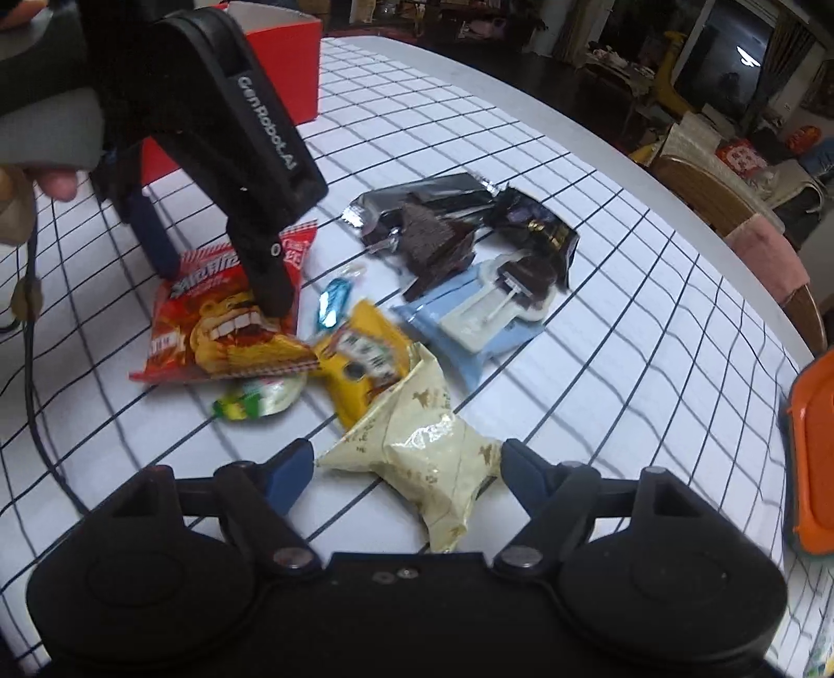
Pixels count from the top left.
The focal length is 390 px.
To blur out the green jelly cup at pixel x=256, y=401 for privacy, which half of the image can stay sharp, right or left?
right
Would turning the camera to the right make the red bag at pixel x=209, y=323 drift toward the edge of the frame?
yes
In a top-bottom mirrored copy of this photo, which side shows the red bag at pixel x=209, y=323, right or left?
left
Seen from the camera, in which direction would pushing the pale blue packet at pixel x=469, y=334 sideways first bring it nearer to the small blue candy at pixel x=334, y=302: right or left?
left
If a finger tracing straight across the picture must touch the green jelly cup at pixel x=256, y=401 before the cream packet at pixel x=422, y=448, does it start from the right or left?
left
